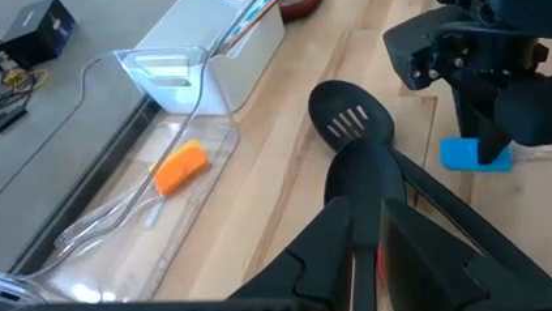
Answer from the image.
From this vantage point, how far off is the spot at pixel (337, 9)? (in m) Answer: Roughly 0.60 m from the viewpoint.
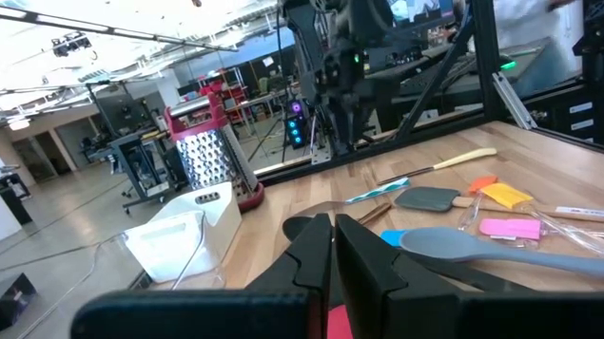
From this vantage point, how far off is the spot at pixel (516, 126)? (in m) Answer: Roughly 0.65 m from the viewpoint.
